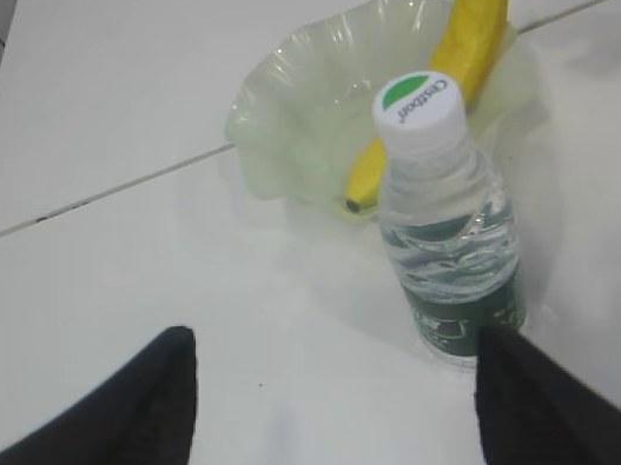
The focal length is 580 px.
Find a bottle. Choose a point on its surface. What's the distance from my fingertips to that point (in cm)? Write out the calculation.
Where the fingertips would meet: pixel (336, 364), depth ≈ 12.0 cm
Bottle: pixel (446, 207), depth ≈ 22.6 cm
Forward = object depth - fingertip depth = 22.6 - 12.0 = 10.6 cm
Right of the fingertips ≈ 4.5 cm
Down from the fingertips ≈ -3.4 cm
Total distance = sqrt(forward^2 + right^2 + down^2) = sqrt(10.6^2 + 4.5^2 + (-3.4)^2) = 12.0 cm
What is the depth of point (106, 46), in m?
0.68
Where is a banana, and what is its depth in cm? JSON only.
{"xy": [467, 50], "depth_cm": 39.8}
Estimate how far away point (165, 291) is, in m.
0.42
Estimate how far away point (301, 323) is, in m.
0.37
